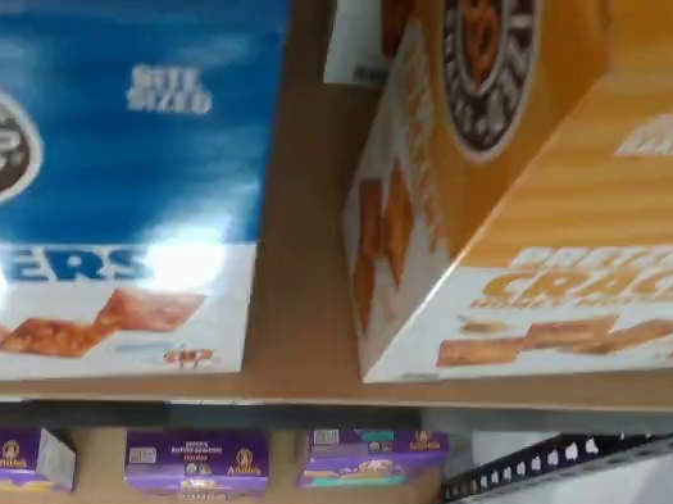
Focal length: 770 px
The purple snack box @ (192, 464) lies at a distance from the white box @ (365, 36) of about 50.9 centimeters.
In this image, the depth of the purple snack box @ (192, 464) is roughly 74.2 centimeters.
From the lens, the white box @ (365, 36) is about 32.1 centimeters away.
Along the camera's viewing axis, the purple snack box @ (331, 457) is 75.7 centimeters out.
